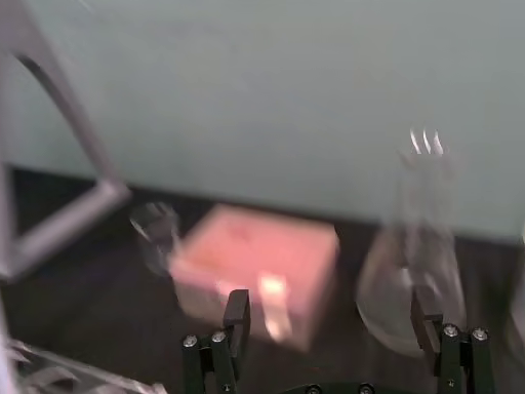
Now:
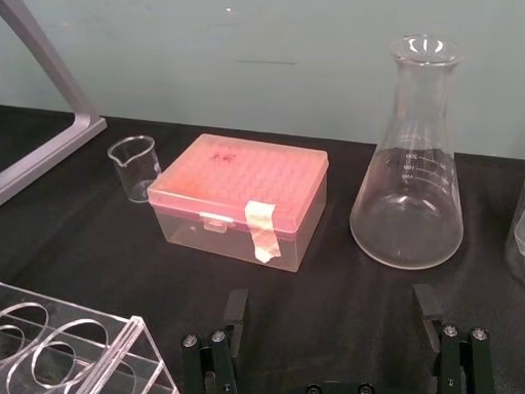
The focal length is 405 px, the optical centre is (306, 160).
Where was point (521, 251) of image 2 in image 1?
[520, 334]
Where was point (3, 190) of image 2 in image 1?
[32, 255]
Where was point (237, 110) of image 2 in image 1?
[249, 179]
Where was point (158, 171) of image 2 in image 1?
[177, 242]
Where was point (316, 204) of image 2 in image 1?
[325, 283]
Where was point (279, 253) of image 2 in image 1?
[291, 330]
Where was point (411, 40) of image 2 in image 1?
[414, 140]
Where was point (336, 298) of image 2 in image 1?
[343, 376]
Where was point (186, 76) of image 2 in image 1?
[203, 145]
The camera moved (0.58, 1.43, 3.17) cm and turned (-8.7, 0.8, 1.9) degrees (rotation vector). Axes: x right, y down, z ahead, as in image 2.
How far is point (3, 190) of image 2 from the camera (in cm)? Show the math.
Same point in image 1: (32, 255)
Lens distortion: small
Corrected for the turn = (32, 255) rotated by (8.7, -0.8, -1.9) degrees = (33, 201)
Parallax in x = 33 − 3 = 30 px
Pixels from centre = 33 − 306 = -273 px
Depth = (focal length × move right − pixels from centre × move ahead) ÷ parallax = (405 × 0.58 − (-273) × 3.17) ÷ 30 = (234.9 − (-865.41)) ÷ 30 = 1100.31 ÷ 30 = 36.7 cm
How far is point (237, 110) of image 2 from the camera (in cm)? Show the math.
Same point in image 1: (249, 179)
Lens distortion: small
Corrected for the turn = (249, 179) rotated by (8.7, -0.8, -1.9) degrees = (243, 119)
Parallax in y = 119 − 110 = 9 px, too small to triangulate
Estimated depth ≈ 76.7 cm
